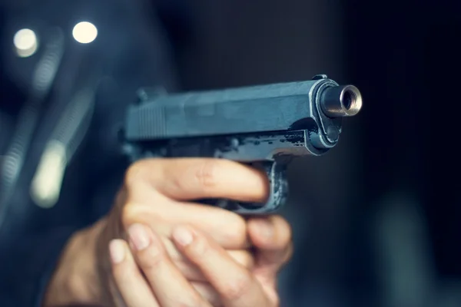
Before I pick it up, is the gun muzzle wider than 2.7cm?
(1) No
(2) Yes
Answer: (1) No
